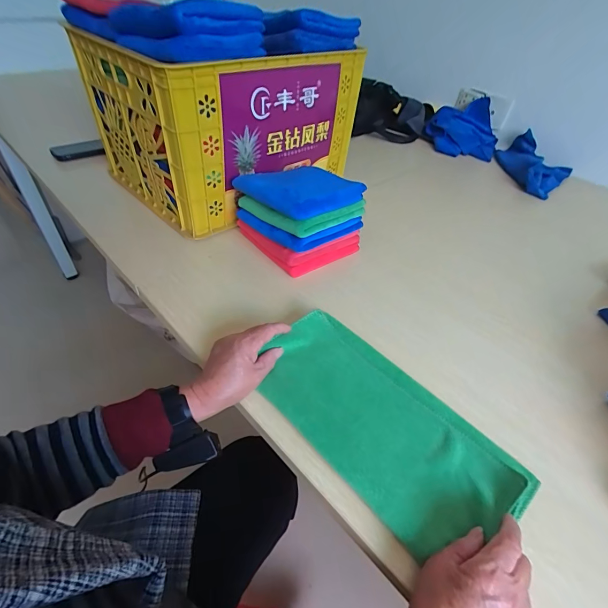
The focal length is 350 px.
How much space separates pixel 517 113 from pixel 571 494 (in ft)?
4.22

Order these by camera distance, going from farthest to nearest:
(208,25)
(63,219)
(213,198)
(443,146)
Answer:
(63,219) → (443,146) → (213,198) → (208,25)

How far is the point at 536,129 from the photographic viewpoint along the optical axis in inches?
49.83

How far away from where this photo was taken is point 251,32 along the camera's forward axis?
59.3 centimetres

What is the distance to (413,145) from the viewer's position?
1.23m

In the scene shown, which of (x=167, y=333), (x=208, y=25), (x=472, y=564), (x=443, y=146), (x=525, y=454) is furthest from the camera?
(x=167, y=333)

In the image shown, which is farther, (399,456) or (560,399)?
(560,399)

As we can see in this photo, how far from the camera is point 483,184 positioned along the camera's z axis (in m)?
1.03

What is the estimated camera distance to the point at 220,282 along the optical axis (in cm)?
62.9

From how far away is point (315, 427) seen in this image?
400 mm

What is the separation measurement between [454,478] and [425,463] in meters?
0.03

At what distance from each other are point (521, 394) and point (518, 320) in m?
0.16

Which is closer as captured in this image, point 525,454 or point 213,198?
point 525,454

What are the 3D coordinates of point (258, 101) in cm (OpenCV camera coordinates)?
(-8.0, -35.9, 62.2)

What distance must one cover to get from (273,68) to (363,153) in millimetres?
528

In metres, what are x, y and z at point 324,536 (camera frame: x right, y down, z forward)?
(0.057, 0.666, 1.004)

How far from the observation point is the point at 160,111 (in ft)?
1.84

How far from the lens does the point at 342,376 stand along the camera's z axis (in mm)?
457

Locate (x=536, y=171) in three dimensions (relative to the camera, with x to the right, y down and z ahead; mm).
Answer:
(682, -388, 1027)

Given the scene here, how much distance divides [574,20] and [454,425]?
1.66 meters

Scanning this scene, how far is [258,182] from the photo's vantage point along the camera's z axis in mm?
630

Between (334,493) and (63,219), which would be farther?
(63,219)

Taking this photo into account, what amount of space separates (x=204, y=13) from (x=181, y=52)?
7.1 cm
